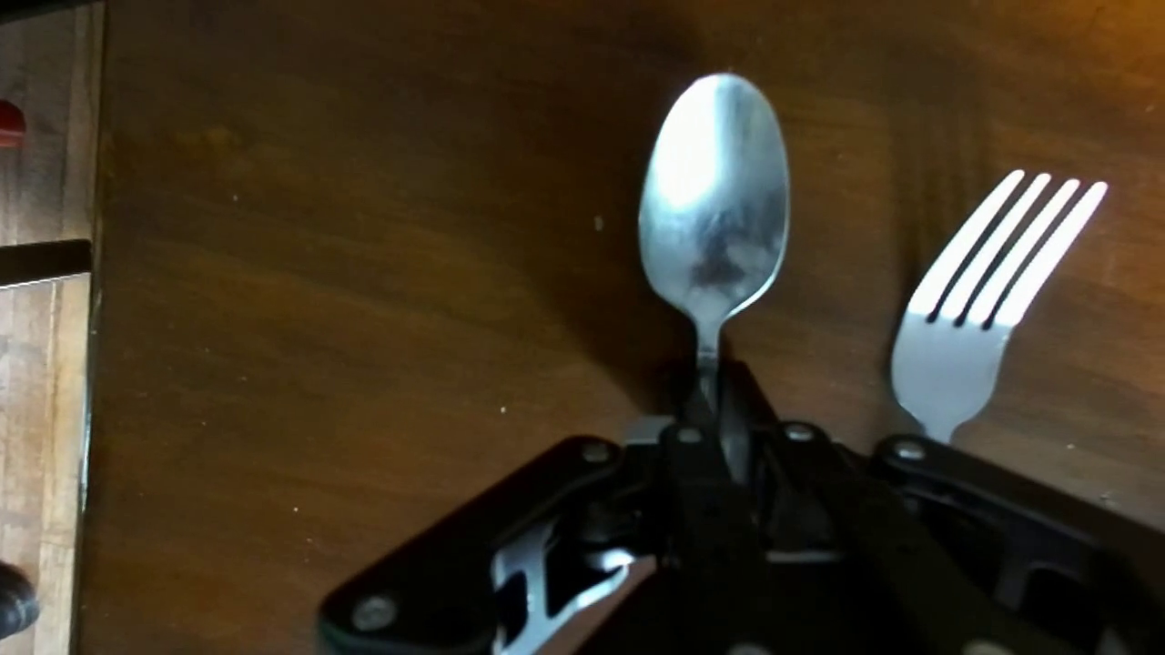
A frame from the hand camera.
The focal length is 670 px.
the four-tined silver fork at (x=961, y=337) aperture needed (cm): 2.7
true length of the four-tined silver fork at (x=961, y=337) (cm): 6.6
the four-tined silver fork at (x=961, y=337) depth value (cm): 16.7
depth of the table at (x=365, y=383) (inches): 6.8
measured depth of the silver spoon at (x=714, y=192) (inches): 6.1
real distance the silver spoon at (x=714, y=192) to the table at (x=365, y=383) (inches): 3.9
